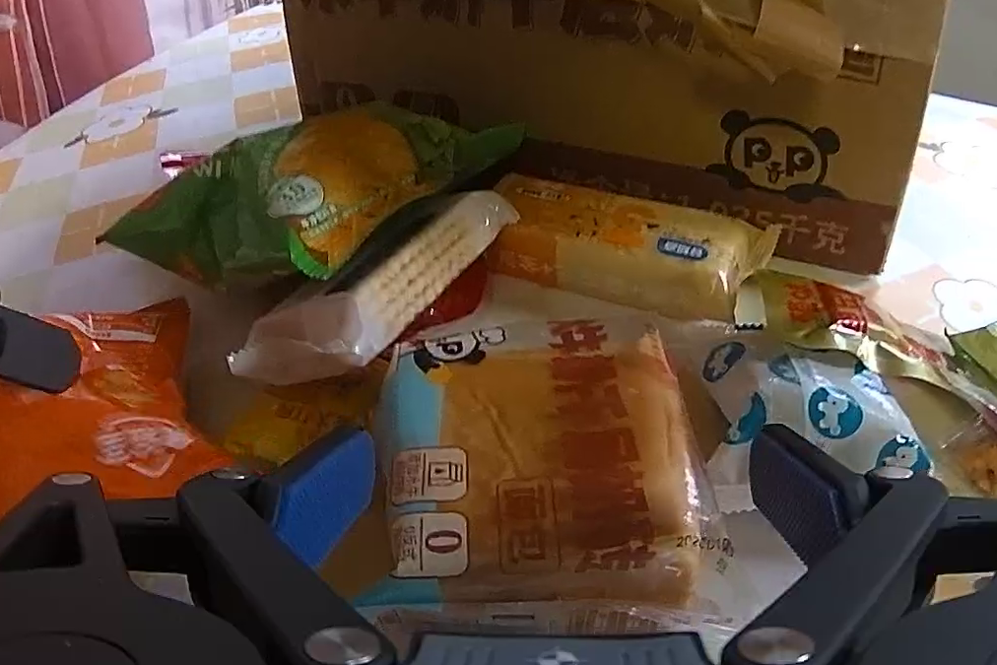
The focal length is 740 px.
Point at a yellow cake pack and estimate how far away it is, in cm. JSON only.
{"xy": [622, 245], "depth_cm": 26.8}
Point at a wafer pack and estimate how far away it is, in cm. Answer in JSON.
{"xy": [387, 283], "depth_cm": 21.5}
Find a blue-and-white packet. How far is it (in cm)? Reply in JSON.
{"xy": [830, 403], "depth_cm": 19.3}
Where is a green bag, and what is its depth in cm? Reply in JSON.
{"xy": [289, 205], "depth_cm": 21.7}
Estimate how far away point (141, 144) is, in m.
0.41
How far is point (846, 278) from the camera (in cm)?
28.9
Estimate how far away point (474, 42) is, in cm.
29.5
